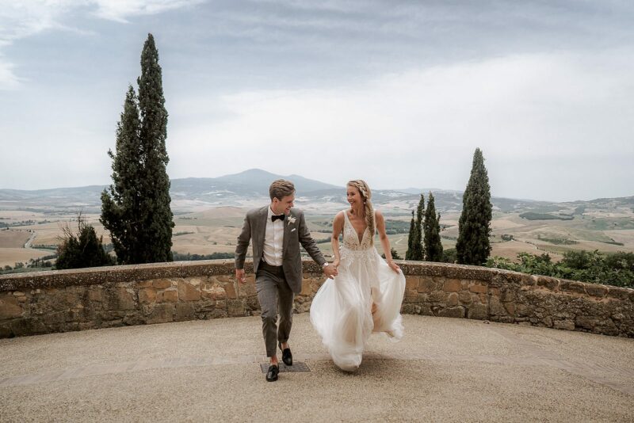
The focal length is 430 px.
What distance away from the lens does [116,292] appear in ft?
20.2

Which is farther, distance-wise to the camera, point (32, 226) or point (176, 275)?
point (32, 226)

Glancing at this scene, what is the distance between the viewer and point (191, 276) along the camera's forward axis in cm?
643

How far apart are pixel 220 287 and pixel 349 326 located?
282 centimetres

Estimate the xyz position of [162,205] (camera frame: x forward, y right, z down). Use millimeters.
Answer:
(11227, -4043, -156)

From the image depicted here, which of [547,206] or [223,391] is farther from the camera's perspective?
[547,206]

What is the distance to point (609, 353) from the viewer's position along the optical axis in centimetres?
572

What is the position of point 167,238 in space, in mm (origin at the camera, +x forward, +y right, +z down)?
(11375, -3970, 706)

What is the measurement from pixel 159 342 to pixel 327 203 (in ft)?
92.4

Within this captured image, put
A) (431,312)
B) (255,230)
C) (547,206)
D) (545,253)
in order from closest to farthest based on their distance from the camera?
(255,230) → (431,312) → (545,253) → (547,206)

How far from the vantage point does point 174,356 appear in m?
4.84

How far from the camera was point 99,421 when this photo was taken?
318 cm

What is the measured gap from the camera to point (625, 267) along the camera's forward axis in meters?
8.38

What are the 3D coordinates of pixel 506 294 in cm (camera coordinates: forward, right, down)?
(684, 303, 132)

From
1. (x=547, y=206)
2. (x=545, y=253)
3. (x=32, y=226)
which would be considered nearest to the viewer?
(x=545, y=253)

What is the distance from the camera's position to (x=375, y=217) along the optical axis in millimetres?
4895

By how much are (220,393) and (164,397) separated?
18.3 inches

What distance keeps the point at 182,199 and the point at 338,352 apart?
51209 millimetres

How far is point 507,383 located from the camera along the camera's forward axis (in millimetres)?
4195

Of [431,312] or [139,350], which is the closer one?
[139,350]

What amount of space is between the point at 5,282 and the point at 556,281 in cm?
805

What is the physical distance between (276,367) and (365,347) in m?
1.50

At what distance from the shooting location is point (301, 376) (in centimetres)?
415
